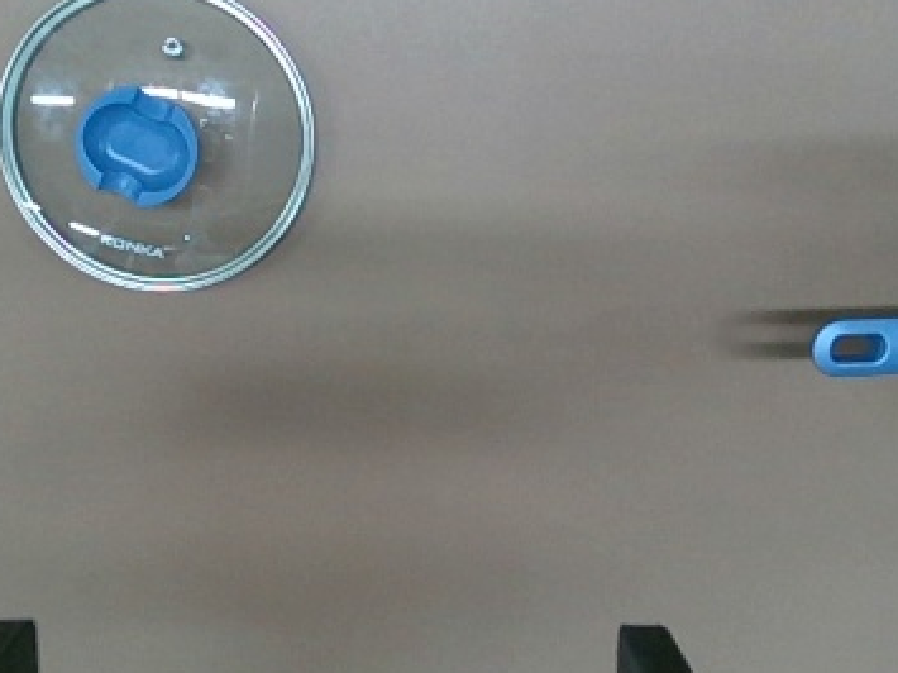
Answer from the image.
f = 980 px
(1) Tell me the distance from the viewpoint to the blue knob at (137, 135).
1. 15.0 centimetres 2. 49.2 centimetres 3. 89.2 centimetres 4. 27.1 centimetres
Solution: 2.
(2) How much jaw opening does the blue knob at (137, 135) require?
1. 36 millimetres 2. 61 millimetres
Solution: 2.
